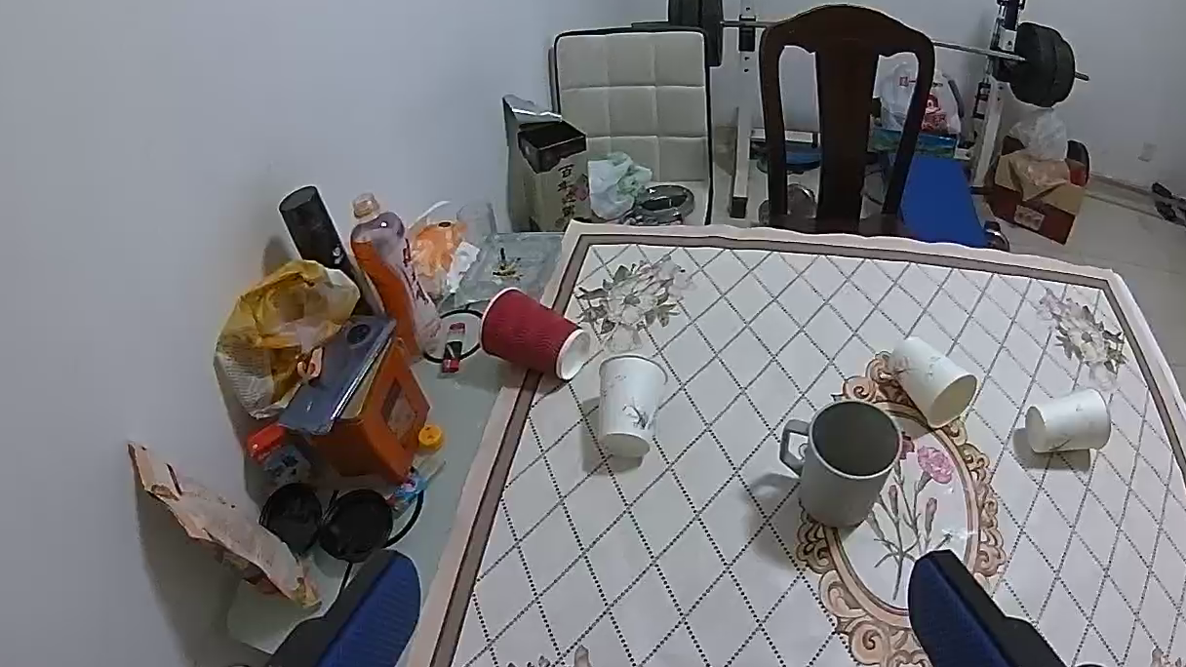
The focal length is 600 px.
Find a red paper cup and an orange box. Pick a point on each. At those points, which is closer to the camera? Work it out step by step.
Red paper cup: pixel (532, 333), depth: about 66.3 cm
Orange box: pixel (368, 415), depth: about 54.3 cm
Comparison: 54.3 < 66.3
Closer to the camera: orange box
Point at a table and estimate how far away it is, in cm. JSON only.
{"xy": [674, 653], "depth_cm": 47.9}
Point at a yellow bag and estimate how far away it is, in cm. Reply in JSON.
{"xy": [285, 321], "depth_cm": 56.1}
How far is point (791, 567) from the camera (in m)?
0.527
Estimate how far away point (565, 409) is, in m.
0.669
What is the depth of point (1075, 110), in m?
2.075
